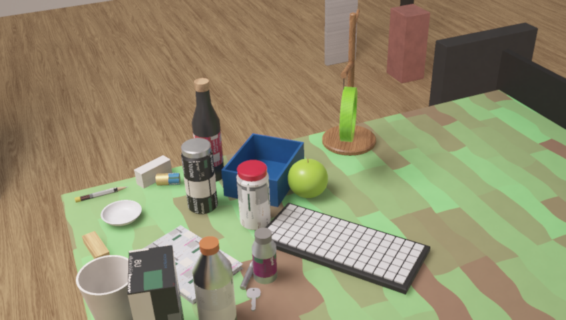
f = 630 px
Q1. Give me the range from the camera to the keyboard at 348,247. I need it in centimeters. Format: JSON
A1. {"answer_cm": 116}

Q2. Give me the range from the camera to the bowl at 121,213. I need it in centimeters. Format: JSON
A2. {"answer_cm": 129}

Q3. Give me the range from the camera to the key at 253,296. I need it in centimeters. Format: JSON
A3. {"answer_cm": 108}

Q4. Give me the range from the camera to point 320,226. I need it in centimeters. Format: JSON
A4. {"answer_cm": 122}

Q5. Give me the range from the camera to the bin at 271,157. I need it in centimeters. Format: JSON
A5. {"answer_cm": 144}

